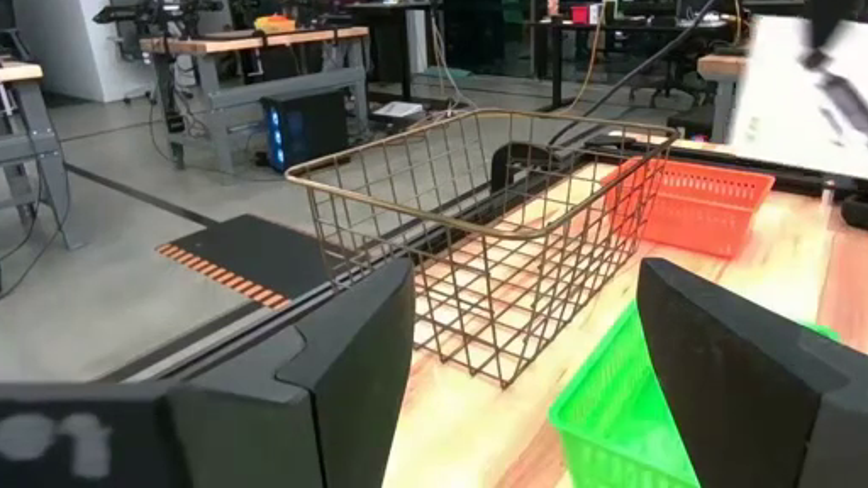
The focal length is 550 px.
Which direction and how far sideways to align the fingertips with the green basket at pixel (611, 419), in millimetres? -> Estimate: 63 millimetres to the right.
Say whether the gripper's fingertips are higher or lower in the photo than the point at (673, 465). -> The gripper's fingertips are higher in the photo.
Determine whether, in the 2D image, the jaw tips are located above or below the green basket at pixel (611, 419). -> The jaw tips appear above the green basket at pixel (611, 419) in the 2D image.
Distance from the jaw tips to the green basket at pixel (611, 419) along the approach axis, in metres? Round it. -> About 0.15 metres along the axis.
